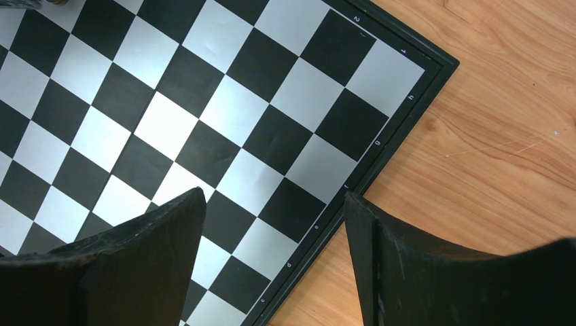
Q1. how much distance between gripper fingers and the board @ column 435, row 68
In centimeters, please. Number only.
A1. 12.9

